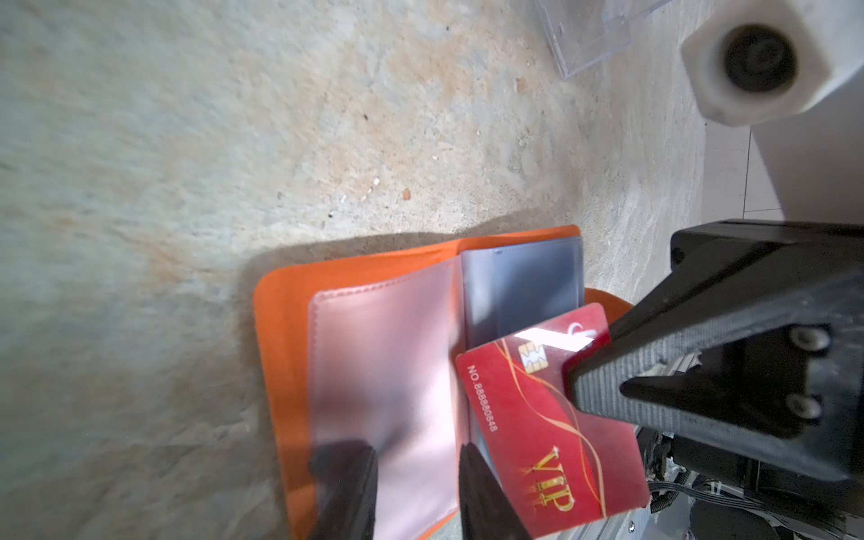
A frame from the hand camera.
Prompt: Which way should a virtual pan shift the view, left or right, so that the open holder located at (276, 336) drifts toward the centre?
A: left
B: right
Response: A

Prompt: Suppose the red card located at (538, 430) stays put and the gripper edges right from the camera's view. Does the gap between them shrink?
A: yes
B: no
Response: A

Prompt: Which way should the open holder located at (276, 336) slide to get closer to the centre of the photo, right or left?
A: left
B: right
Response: B

